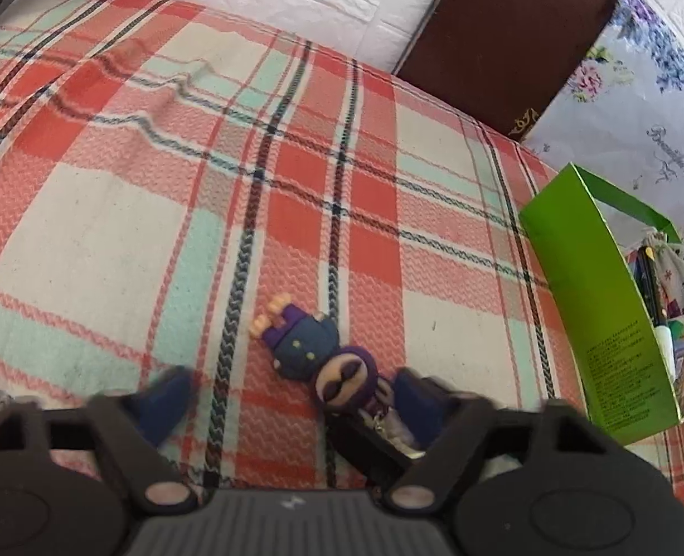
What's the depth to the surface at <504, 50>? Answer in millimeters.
approx. 372 mm
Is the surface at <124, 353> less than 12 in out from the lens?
yes
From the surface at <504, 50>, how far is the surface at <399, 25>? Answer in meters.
approx. 0.114 m
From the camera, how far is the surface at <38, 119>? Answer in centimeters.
approx. 17.3 cm
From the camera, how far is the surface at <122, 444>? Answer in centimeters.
approx. 6.9 cm
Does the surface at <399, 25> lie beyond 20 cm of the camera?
yes
